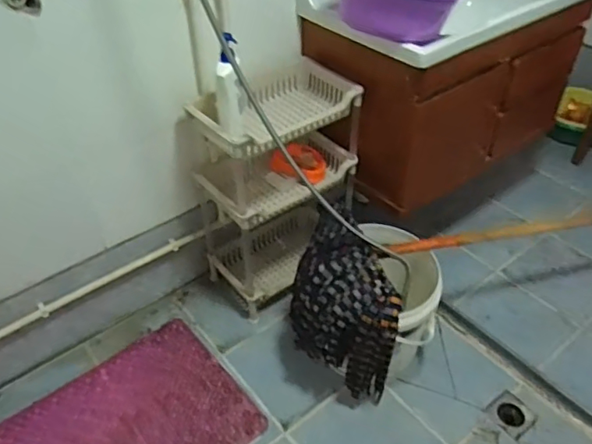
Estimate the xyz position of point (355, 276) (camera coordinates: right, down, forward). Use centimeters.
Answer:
(14.2, 13.1, 129.8)

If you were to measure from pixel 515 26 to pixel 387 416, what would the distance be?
104.8 cm

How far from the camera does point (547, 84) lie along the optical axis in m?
1.664

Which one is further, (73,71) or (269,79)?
(269,79)

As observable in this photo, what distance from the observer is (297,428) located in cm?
140.6

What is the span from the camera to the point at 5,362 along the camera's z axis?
1453mm

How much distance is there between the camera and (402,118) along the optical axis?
1.368 m

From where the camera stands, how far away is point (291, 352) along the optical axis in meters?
1.595

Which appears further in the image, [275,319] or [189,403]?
[275,319]

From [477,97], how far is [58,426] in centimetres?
142.3

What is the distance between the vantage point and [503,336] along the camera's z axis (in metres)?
1.636

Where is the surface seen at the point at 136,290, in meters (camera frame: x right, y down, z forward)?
(-0.492, 0.211, 1.635)

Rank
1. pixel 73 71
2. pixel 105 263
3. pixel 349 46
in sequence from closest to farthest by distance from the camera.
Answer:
pixel 73 71, pixel 349 46, pixel 105 263

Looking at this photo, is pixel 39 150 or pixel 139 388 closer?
pixel 39 150

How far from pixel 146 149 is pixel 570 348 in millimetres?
1336

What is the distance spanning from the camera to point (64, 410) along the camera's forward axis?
1436 millimetres

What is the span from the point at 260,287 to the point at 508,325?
772 millimetres

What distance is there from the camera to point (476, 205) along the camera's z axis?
195.1cm

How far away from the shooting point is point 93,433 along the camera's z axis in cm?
138.5

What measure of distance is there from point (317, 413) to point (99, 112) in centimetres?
96.8

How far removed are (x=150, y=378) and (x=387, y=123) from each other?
3.163 ft

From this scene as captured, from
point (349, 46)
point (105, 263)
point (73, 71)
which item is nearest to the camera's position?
point (73, 71)

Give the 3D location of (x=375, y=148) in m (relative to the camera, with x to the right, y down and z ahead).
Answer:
(0.216, -0.200, 1.470)
